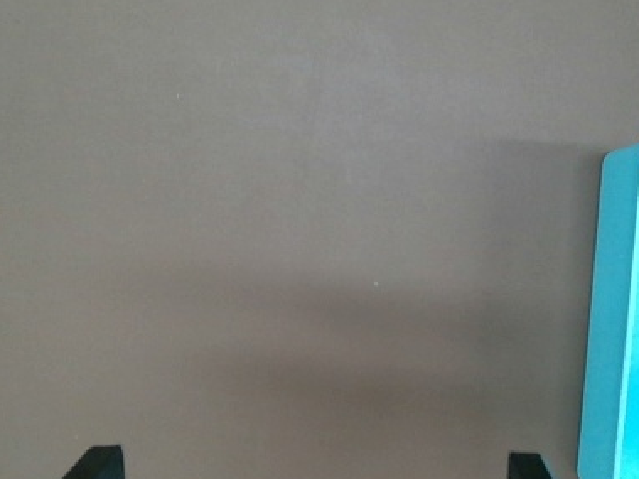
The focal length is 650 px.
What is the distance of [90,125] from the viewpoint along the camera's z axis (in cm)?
57.5

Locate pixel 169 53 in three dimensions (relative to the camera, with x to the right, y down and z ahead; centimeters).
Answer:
(-12.8, -16.0, 56.5)

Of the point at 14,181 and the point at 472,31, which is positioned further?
the point at 14,181

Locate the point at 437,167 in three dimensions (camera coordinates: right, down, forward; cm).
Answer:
(10.3, -6.2, 56.1)

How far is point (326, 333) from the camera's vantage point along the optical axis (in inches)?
22.89

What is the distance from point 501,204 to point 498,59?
125mm

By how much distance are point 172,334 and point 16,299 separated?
142mm

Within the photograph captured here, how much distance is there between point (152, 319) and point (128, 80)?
8.24 inches

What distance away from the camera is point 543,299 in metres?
0.57

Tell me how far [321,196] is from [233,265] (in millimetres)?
98

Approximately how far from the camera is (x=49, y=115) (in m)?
0.58

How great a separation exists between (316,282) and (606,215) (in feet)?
0.83

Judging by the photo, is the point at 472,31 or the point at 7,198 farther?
the point at 7,198

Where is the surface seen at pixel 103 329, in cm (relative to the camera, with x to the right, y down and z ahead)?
(-19.0, 8.0, 59.2)

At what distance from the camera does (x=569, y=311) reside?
56.7cm

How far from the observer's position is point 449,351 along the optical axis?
1.891 ft

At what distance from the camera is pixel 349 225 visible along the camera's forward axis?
1.872ft

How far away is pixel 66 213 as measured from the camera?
1.917 ft

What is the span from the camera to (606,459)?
505mm

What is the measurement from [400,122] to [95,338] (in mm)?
330
